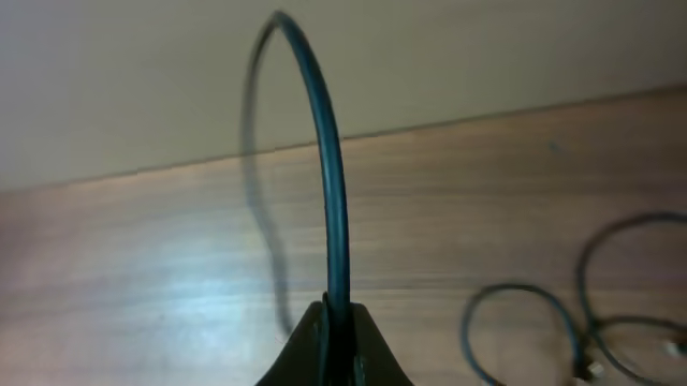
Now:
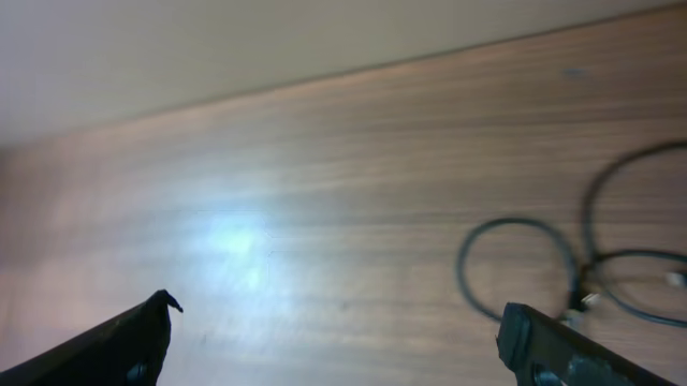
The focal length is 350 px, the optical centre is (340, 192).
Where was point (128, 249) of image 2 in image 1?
[107, 312]
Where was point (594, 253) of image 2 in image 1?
[591, 320]
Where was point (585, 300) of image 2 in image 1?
[590, 369]
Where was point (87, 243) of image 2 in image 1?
[59, 306]
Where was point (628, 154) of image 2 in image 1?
[612, 225]
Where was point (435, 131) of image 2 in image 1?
[433, 197]
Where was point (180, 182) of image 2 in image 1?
[171, 241]
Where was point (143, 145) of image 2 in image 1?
[131, 200]
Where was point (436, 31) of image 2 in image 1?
[432, 106]
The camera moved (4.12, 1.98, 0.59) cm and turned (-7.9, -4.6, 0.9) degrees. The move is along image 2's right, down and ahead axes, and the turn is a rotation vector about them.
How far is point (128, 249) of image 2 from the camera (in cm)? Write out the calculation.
In image 1: (107, 312)
Lens distortion: small
With the camera's turn undone = (107, 312) rotated by (7.9, 4.6, -0.9) degrees = (154, 259)
Parallax in x = 154 − 128 = 26 px
Pixels from centre = 154 − 340 = -186 px
Depth = (focal length × move right − pixels from centre × move ahead) ÷ parallax = (350 × 4.12 − (-186) × 0.59) ÷ 26 = (1442 − (-109.74)) ÷ 26 = 1551.74 ÷ 26 = 59.7 cm
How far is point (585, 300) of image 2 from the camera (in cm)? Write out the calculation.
In image 1: (590, 369)
Lens distortion: small
With the camera's turn undone = (590, 369) rotated by (7.9, 4.6, -0.9) degrees = (621, 317)
Parallax in x = 621 − 585 = 36 px
Pixels from centre = 621 − 340 = 281 px
Depth = (focal length × move right − pixels from centre × move ahead) ÷ parallax = (350 × 4.12 − 281 × 0.59) ÷ 36 = (1442 − 165.79) ÷ 36 = 1276.21 ÷ 36 = 35.5 cm
